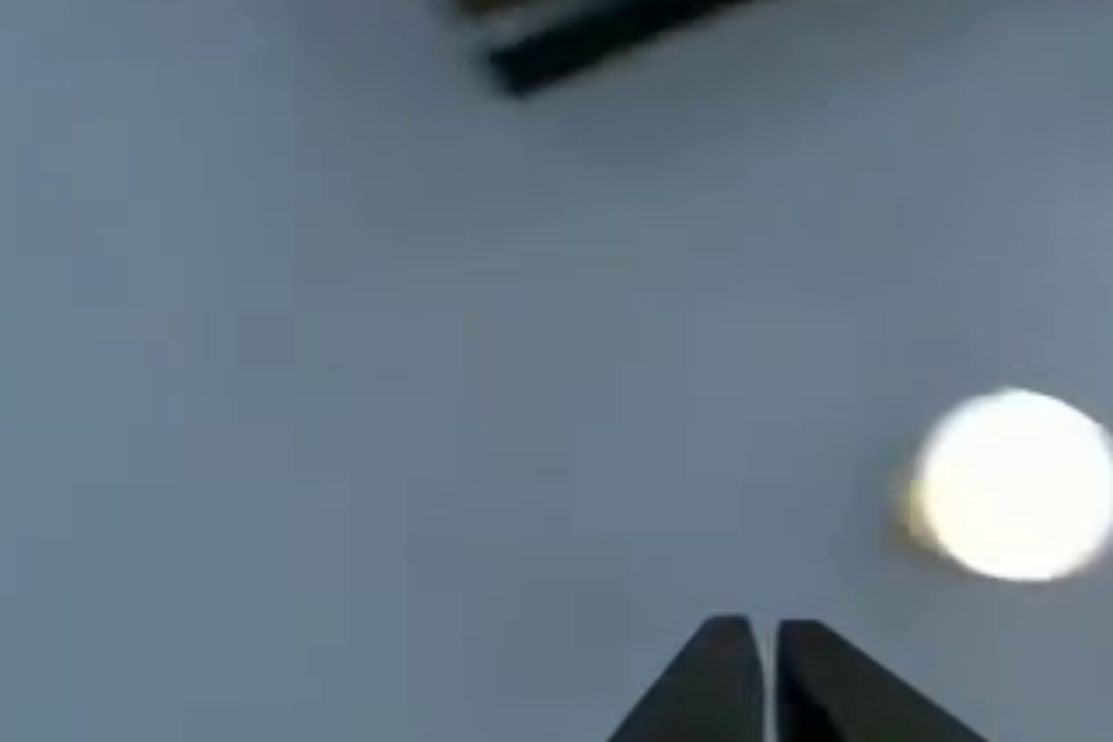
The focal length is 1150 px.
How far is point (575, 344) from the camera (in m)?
0.219
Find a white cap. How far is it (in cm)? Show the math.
Location: (1016, 484)
Endpoints: (977, 572), (1063, 400)
Size in the image = sqrt((1063 - 977)^2 + (572 - 400)^2) = 192 px
Physical size ≈ 2.6 cm
Distance from the camera = focal length * physical size / size in the image = 1150 * 2.6 / 192 = 15.6 cm
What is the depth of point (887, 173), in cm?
21.6
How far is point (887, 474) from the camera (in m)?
0.214
